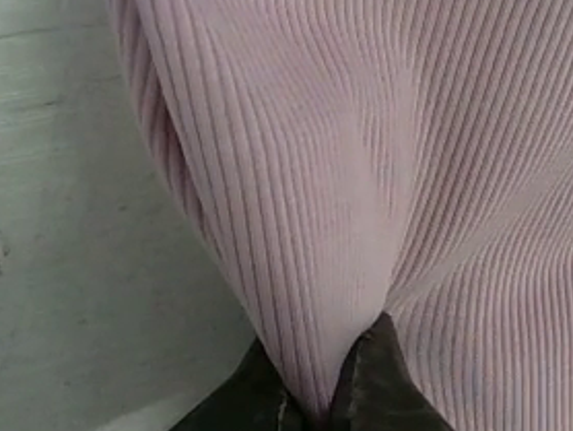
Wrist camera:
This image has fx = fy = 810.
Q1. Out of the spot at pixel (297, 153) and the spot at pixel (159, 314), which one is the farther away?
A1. It would be the spot at pixel (159, 314).

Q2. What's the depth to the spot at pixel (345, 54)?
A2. Roughly 123 mm from the viewpoint.

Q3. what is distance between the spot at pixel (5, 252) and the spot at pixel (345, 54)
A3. About 57 mm.

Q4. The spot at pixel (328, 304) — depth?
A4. Around 117 mm.

